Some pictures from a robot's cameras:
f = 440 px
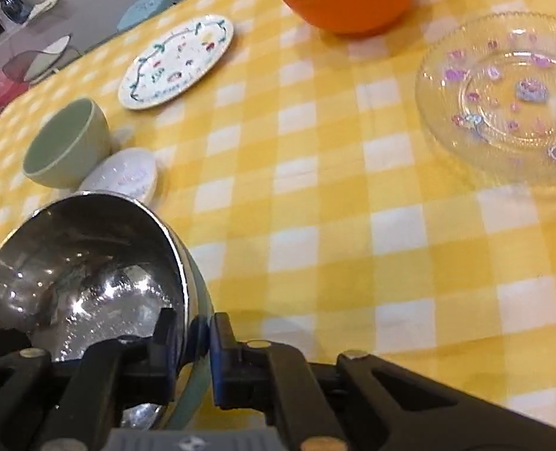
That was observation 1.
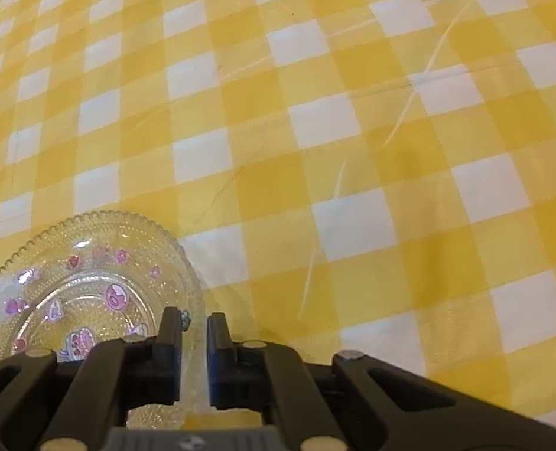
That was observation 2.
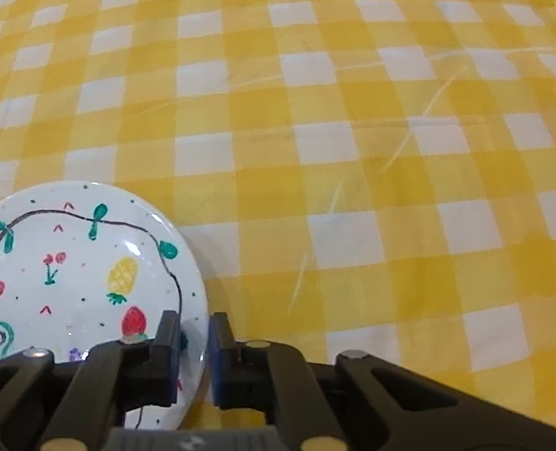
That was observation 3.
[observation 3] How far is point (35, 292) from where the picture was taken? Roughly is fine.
17cm

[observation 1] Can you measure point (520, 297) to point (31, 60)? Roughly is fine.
172cm

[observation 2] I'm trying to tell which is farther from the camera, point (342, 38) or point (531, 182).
point (342, 38)

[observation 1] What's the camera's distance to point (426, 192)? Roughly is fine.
24cm

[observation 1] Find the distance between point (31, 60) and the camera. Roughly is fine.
140cm

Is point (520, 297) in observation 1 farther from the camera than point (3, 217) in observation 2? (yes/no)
no

